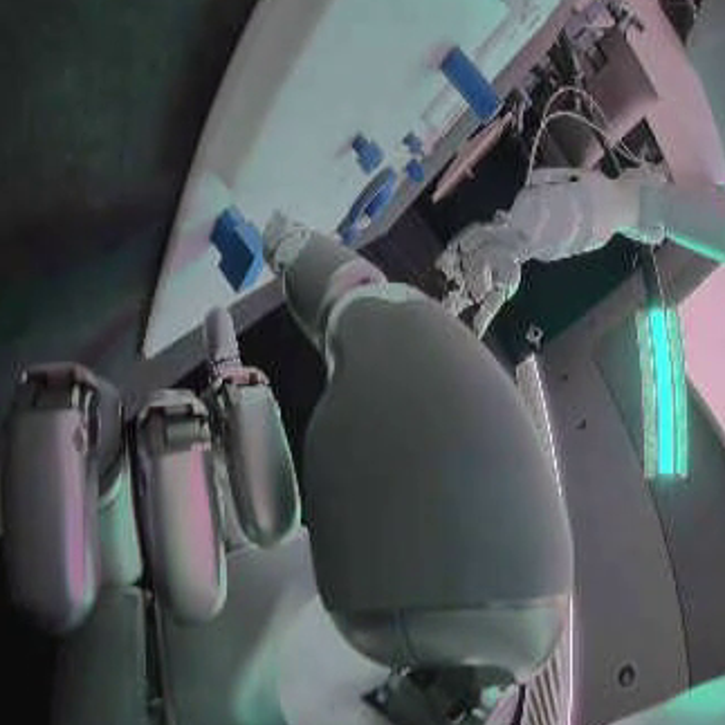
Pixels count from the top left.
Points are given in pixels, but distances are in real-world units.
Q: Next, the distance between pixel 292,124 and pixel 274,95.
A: Roughly 1.8 centimeters
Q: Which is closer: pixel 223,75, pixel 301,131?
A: Pixel 223,75
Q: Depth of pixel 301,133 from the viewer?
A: Roughly 9.8 centimeters
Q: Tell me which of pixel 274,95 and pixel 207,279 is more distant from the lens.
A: Pixel 207,279
